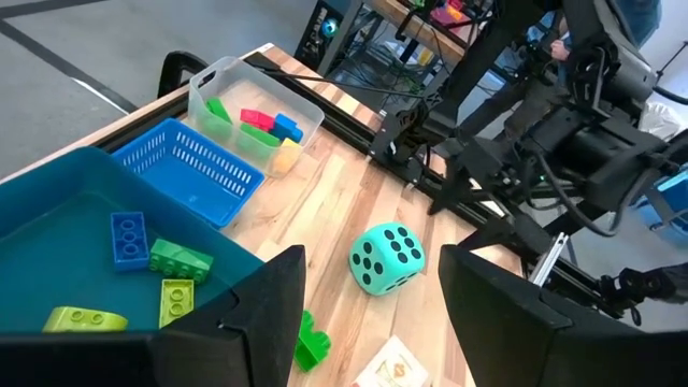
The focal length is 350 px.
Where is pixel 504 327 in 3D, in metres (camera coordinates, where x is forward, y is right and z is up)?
(0.071, 0.033, -0.027)

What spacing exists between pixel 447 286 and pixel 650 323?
11.399ft

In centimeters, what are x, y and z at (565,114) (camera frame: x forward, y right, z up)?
(36.8, 23.5, 8.8)

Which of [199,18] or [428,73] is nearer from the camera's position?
[199,18]

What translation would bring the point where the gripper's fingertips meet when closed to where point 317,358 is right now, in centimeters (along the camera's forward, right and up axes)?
(27.7, -4.2, -16.1)

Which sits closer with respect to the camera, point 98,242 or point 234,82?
point 98,242

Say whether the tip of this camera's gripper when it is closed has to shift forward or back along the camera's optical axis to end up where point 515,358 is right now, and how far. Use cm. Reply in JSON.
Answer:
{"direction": "back", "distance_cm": 4.2}

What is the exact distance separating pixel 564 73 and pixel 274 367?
1.428ft

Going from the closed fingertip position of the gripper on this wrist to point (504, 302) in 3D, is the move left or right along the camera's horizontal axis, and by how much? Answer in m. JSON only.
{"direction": "right", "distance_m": 0.022}

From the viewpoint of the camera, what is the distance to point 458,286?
9.1cm

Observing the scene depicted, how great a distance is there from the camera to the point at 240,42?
7.878 feet

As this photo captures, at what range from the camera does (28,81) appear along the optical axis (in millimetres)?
1439

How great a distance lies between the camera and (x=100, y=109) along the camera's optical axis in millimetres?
1522

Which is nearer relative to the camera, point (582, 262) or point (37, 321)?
point (37, 321)

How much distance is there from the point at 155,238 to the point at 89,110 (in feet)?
4.80

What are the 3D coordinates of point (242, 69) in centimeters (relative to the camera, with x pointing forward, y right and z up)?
(66.3, -19.8, 24.3)

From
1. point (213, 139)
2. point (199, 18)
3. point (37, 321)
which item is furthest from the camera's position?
point (199, 18)

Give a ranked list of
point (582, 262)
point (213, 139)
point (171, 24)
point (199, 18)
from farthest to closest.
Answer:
point (582, 262), point (199, 18), point (171, 24), point (213, 139)

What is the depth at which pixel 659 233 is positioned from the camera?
387.2 centimetres

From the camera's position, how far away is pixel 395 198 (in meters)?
0.69

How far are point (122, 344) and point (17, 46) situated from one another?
7.086 feet

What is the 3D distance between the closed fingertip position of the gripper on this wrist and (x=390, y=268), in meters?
0.37

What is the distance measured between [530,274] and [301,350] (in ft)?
1.87

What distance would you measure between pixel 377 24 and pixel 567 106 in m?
2.67

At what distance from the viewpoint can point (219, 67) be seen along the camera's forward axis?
1.925 ft

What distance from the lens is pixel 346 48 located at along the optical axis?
2.44m

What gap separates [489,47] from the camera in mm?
566
